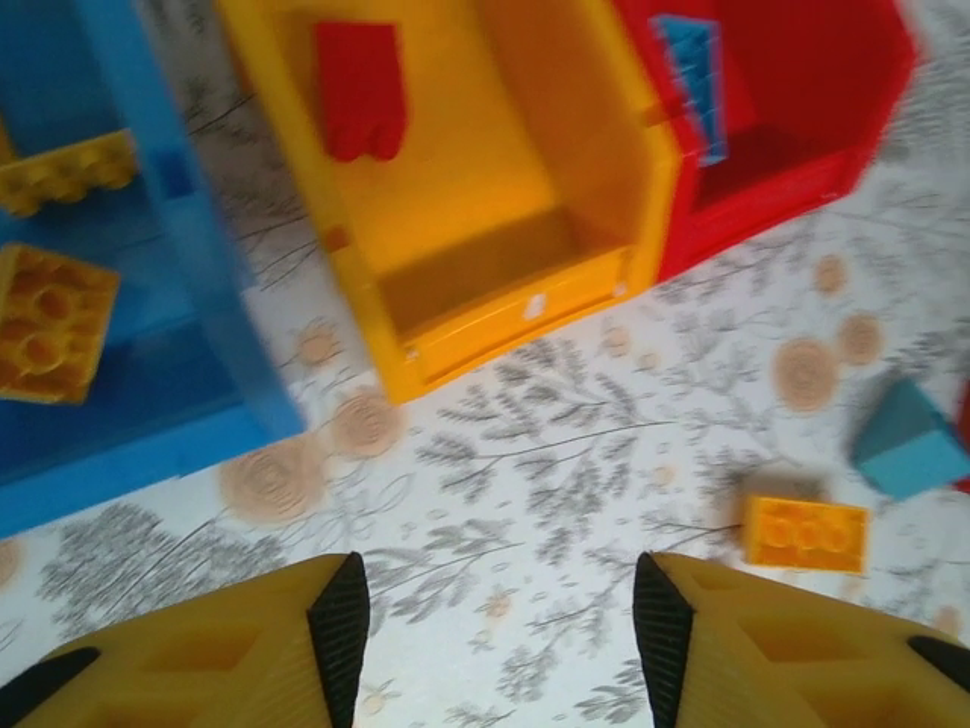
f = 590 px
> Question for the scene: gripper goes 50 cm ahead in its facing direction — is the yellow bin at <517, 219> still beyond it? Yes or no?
No.
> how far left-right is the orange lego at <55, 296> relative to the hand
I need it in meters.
From here, 0.15 m to the left.
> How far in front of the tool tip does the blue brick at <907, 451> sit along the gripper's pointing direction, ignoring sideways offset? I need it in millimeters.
About 169 mm, forward only.
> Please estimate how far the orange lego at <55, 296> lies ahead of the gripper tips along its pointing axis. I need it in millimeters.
117 mm or so.
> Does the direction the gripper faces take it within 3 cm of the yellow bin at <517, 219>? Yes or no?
Yes.
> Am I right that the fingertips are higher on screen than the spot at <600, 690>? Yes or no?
Yes.
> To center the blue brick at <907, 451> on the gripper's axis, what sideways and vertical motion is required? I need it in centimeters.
Move 20 cm to the right and 9 cm down.
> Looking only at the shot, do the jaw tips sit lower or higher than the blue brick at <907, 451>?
In the shot, the jaw tips appear lower than the blue brick at <907, 451>.
